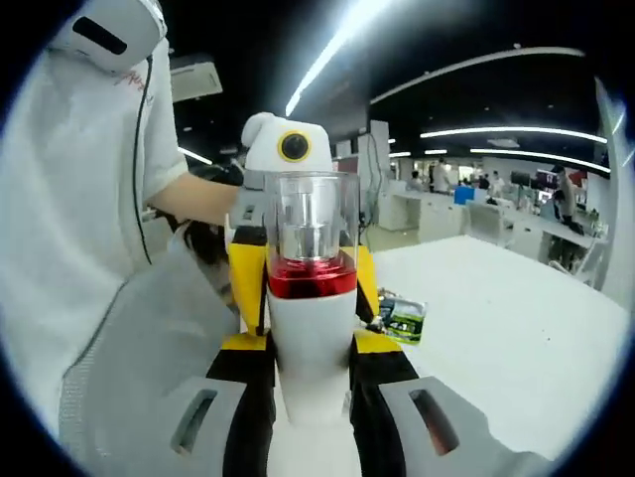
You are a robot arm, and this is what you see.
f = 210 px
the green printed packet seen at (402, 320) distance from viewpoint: 40 centimeters.
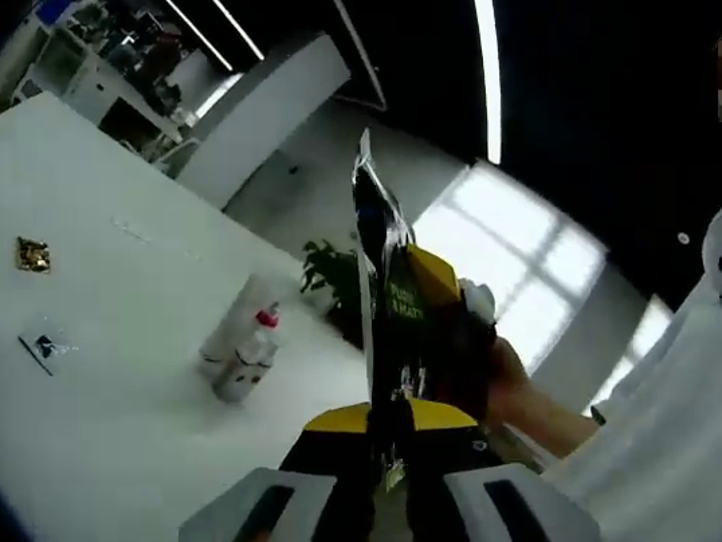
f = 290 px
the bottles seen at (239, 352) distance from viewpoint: 34 centimeters.
